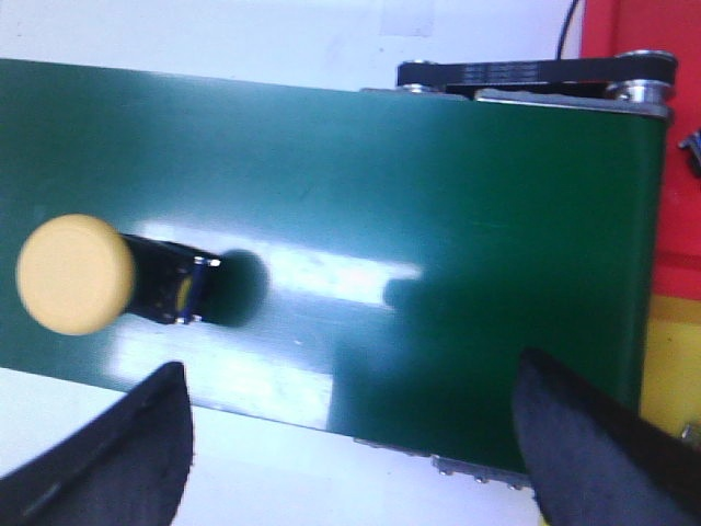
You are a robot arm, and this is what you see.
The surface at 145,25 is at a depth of 336 millimetres.
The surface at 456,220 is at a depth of 228 millimetres.
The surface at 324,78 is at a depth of 315 millimetres.
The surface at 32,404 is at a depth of 327 millimetres.
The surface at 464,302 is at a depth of 225 millimetres.
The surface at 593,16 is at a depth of 265 millimetres.
